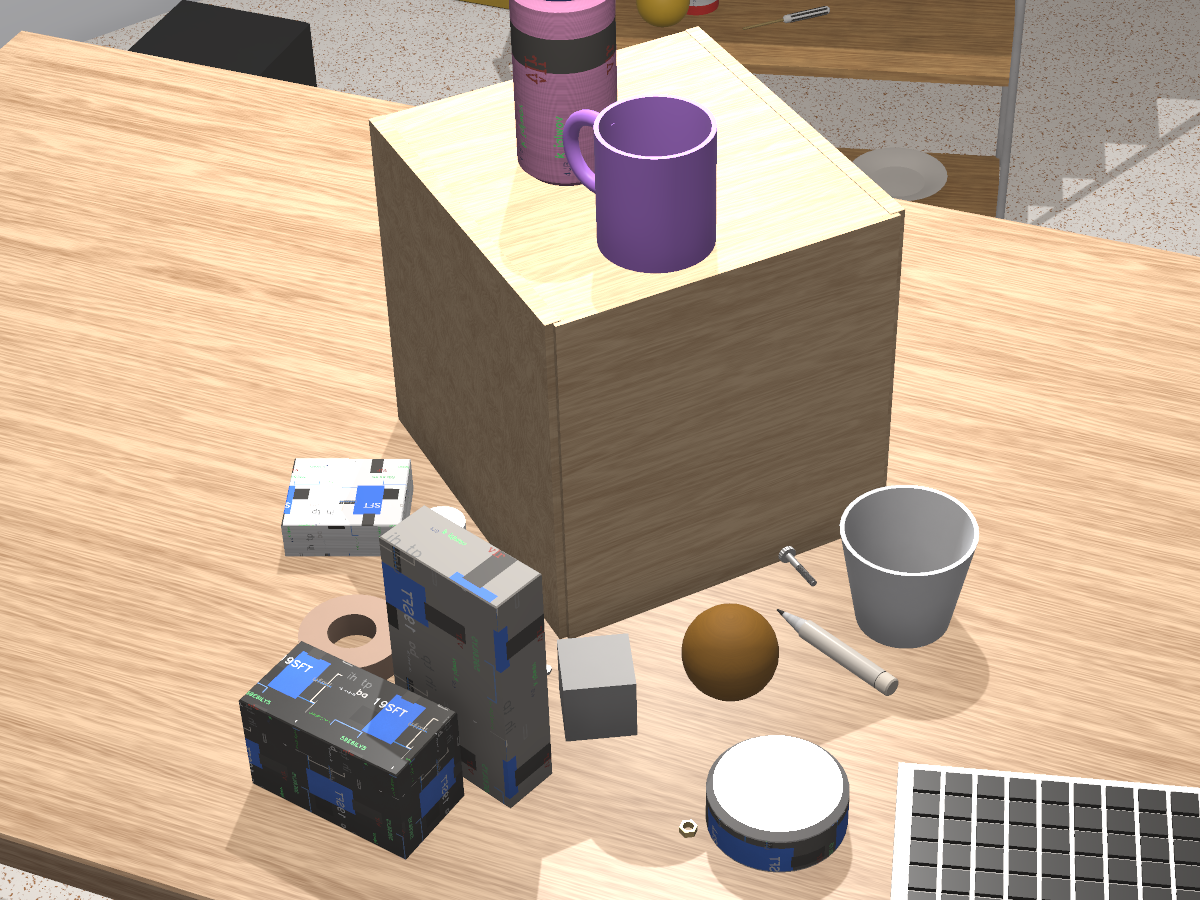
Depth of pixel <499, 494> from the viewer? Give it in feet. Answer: 5 ft
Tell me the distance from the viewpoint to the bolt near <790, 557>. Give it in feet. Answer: 5 ft
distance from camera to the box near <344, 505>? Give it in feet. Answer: 5 ft
